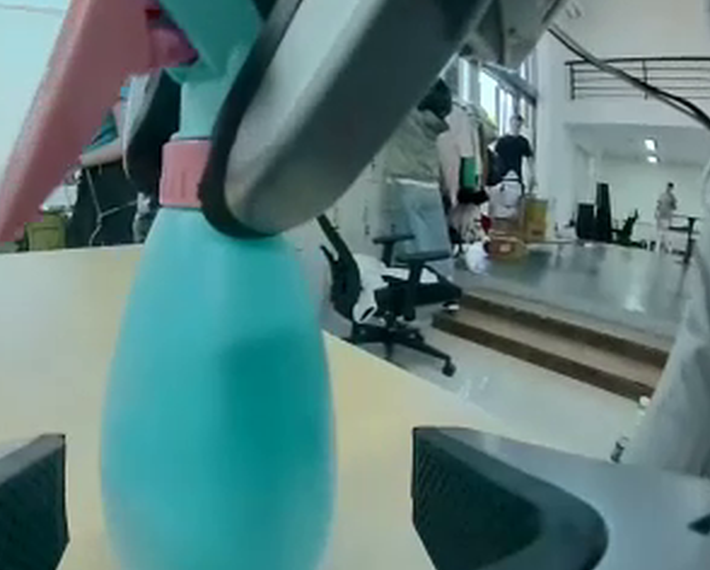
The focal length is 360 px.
Given point (10, 47) and point (385, 172), the farther one from the lens is point (385, 172).
For point (472, 192) versus point (546, 105), closer to the camera is point (472, 192).
A string stretched from point (56, 220) to point (59, 242) would measure 13 cm.
From the lens, point (56, 220) is about 157 cm away.
From the look of it, point (59, 242) is 159 cm from the camera.
